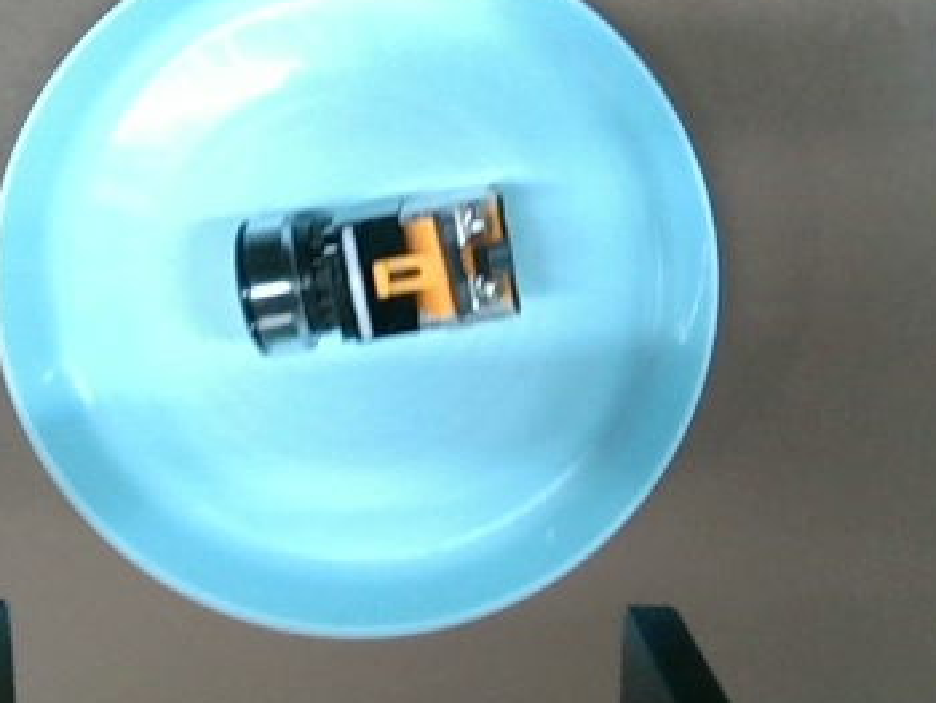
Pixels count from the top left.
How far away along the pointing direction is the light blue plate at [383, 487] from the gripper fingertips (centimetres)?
12.2 centimetres
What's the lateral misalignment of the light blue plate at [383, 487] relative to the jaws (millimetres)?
10 millimetres to the right
